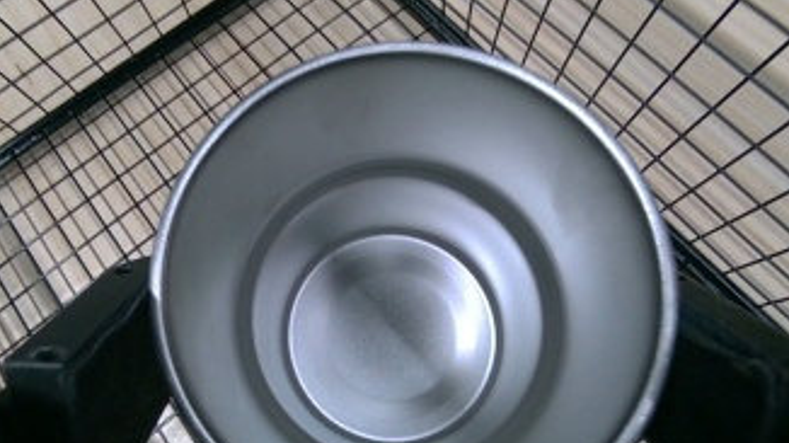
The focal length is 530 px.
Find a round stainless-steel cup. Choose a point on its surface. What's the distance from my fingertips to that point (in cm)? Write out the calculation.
Where the fingertips would meet: at (376, 282), depth ≈ 11.2 cm
Round stainless-steel cup: at (405, 284), depth ≈ 10.5 cm
Ahead = object depth − fingertip depth = 10.5 − 11.2 = -0.7 cm
Right of the fingertips ≈ 0.5 cm
Down from the fingertips ≈ 0.0 cm
Straight-line distance = √(ahead² + right² + down²) = √((-0.7)² + 0.5² + 0.0²) = 0.9 cm
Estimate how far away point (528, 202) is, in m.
0.089
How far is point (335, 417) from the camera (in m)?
0.100
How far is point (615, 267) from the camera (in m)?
0.077
